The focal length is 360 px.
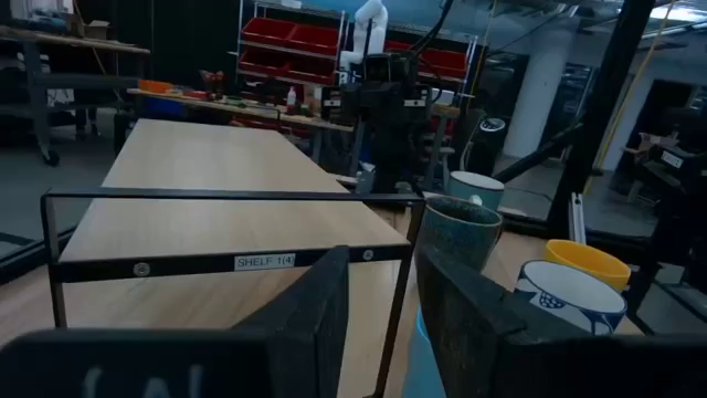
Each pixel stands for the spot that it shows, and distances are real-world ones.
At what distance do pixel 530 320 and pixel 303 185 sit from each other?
0.925 ft

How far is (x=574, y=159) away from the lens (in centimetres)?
69.4

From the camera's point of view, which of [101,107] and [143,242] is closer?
[143,242]

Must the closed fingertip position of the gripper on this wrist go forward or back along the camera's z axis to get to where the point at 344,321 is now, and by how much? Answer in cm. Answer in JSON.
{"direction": "back", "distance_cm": 1.9}

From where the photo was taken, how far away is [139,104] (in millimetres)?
2937

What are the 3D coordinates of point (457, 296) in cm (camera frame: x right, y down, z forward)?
(2.1, 2.0, 7.5)

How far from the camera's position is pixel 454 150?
10.042 feet

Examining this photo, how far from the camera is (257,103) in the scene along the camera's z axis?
327.6 centimetres

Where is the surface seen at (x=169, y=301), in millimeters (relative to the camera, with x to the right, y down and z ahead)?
(-189, 100, 360)

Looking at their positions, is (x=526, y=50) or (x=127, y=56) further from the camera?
(x=526, y=50)

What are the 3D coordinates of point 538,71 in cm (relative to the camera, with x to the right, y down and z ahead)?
(221.5, -158.6, 430.4)

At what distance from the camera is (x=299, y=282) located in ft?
0.259

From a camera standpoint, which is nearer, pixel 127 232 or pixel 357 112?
pixel 127 232

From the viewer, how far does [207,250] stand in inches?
7.59

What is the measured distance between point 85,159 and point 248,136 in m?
3.619

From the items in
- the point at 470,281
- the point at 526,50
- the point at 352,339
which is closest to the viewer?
the point at 470,281

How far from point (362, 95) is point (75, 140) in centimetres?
434.3

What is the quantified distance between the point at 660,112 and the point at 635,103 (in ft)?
0.973

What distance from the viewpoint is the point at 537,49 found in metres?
4.253

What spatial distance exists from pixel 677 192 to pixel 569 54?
437.8 cm

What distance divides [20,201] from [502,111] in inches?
184.60

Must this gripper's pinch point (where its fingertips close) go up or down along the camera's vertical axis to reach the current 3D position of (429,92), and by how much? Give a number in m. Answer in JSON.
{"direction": "up", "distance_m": 0.189}

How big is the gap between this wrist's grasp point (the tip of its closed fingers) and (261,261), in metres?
0.117

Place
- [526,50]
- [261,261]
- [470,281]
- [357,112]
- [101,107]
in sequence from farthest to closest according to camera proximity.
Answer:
[526,50] > [101,107] > [357,112] > [261,261] > [470,281]

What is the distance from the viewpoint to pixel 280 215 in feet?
0.814

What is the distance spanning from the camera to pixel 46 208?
0.157m

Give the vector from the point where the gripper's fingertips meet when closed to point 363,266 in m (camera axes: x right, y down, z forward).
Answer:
(0.001, 0.072, 0.393)
